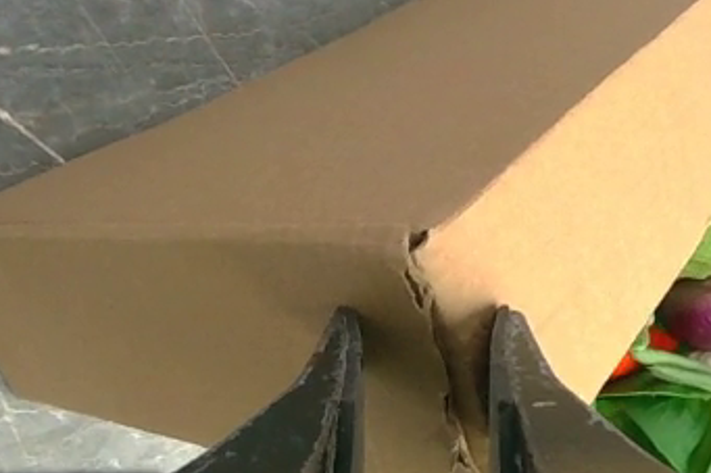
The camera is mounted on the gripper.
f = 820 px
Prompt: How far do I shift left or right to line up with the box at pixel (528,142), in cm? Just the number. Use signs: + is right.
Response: 1.9

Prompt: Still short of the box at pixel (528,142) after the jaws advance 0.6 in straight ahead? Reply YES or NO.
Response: YES

